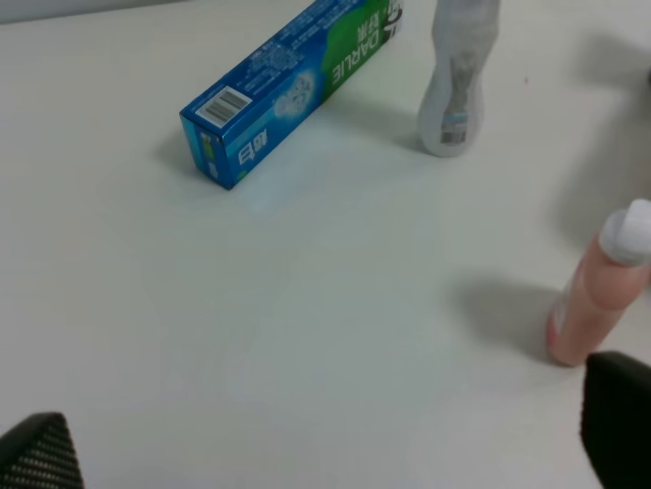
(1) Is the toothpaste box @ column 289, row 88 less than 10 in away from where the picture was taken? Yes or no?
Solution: No
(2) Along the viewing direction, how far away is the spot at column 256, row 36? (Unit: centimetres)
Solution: 56.6 cm
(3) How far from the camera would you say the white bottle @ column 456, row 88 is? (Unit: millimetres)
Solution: 422 mm
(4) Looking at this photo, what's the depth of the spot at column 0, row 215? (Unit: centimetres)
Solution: 44.6 cm
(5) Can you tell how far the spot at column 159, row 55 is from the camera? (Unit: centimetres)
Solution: 55.2 cm
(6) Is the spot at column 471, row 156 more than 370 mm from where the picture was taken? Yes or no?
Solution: Yes
